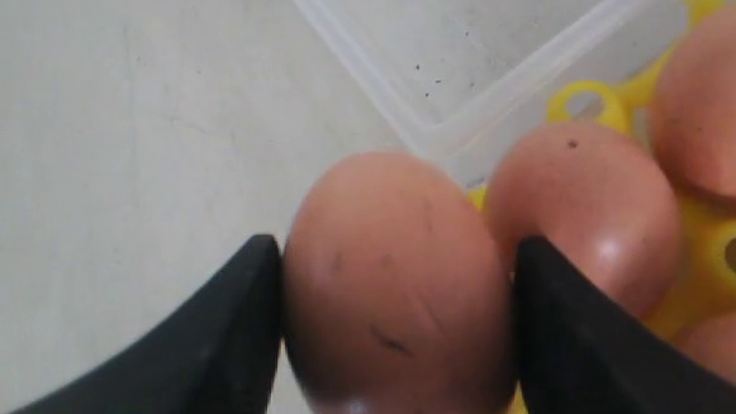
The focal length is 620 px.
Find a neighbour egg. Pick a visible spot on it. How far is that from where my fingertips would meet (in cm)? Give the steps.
Where the fingertips would meet: at (400, 281), depth ~ 12.0 cm
Neighbour egg: at (583, 218), depth ~ 11.8 cm
Ahead = object depth - fingertip depth = 11.8 - 12.0 = -0.2 cm
Right of the fingertips ~ 3.5 cm
Down from the fingertips ~ -1.2 cm
Total distance = sqrt(ahead**2 + right**2 + down**2) = sqrt((-0.2)**2 + 3.5**2 + (-1.2)**2) = 3.7 cm
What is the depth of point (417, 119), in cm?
21.8
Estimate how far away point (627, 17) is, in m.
0.21
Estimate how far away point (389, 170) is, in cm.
11.8
